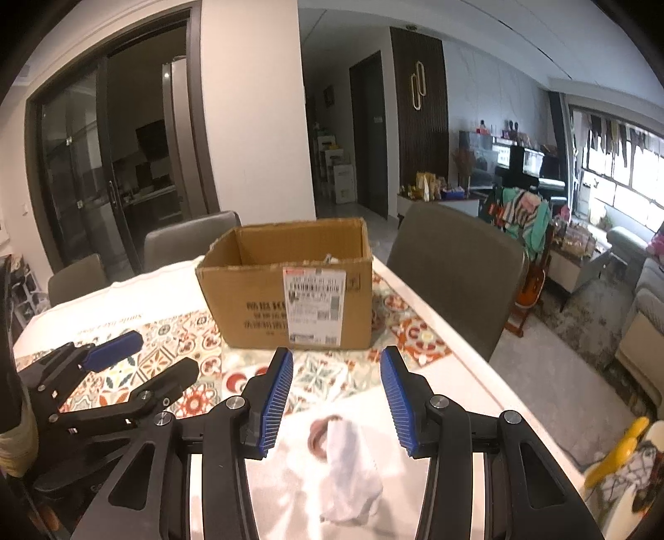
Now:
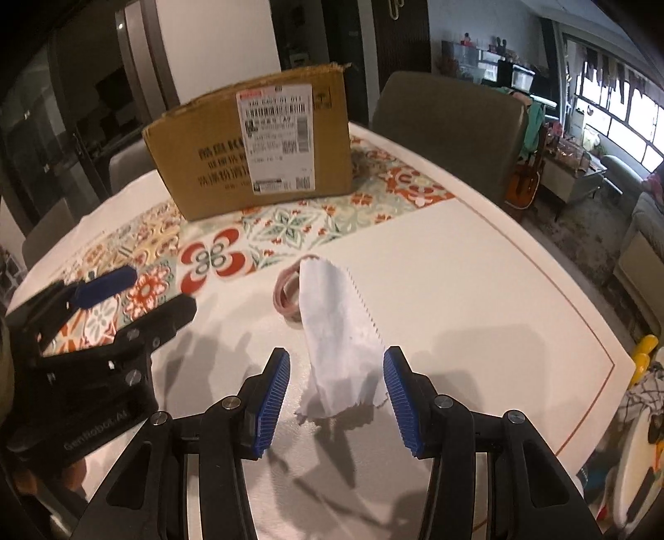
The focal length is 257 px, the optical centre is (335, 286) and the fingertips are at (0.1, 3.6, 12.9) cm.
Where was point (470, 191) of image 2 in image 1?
[466, 347]
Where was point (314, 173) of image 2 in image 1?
[340, 335]
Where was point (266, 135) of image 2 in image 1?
[305, 304]
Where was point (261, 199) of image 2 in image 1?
[295, 345]
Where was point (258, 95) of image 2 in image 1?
[301, 273]
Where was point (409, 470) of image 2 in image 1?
out of view
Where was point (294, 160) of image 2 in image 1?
[325, 324]
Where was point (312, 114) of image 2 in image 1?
[344, 295]
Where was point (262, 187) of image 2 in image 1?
[297, 338]
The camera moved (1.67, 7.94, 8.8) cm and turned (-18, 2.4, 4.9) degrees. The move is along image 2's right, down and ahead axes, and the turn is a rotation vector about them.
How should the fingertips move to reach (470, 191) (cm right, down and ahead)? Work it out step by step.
Match in image 1: (466, 347)
Lens distortion: too large to triangulate
Depth: about 26.6 cm
Right of the camera: about 16.5 cm
Down from the camera: about -11.6 cm
From the fingertips = (right, down, depth) - fingertips = (16.5, -11.6, 26.6) - (0.1, 3.6, 12.9) = (16.4, -15.2, 13.7) cm
Between the fingers? no
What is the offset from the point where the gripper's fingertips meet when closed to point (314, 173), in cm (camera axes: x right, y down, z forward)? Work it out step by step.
Match in image 1: (340, 335)
Lens distortion: too large to triangulate
Depth: about 26.1 cm
Right of the camera: about -2.3 cm
Down from the camera: about -12.4 cm
From the fingertips = (right, down, depth) - fingertips = (-2.3, -12.4, 26.1) - (0.1, 3.6, 12.9) = (-2.4, -16.0, 13.2) cm
Between the fingers? no
